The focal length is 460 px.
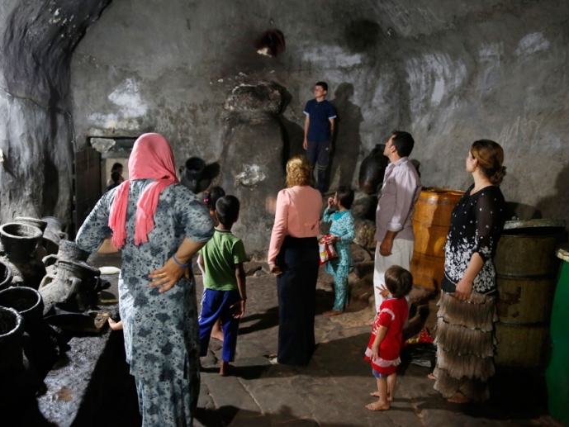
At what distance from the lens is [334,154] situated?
8.58m

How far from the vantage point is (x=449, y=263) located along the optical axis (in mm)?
3251

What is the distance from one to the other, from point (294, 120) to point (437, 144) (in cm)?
272

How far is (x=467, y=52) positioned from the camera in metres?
6.04

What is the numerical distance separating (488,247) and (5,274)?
3.45m

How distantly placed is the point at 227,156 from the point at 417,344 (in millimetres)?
5039

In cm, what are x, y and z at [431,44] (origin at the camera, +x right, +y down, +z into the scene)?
(211, -242, 663)

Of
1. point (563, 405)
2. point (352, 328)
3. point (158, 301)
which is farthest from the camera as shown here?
point (352, 328)

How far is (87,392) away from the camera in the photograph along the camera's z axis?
101 inches

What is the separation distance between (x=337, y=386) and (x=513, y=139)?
3395 mm

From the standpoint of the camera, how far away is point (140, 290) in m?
2.40

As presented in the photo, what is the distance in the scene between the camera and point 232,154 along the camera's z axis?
8.01 meters

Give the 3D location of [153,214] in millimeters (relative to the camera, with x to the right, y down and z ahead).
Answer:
(-655, 4, 2314)

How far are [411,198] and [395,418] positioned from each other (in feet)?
5.43

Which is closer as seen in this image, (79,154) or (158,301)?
(158,301)

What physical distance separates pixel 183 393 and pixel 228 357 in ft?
3.78

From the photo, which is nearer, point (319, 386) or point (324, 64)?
point (319, 386)

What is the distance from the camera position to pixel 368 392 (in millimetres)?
3498

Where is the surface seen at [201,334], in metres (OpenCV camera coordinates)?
(-0.64, 0.93, 3.57)

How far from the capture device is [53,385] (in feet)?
8.51

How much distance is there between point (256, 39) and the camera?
8150mm

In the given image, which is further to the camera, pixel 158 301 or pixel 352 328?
pixel 352 328

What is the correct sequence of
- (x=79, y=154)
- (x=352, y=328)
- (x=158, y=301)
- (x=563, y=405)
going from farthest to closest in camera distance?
1. (x=79, y=154)
2. (x=352, y=328)
3. (x=563, y=405)
4. (x=158, y=301)
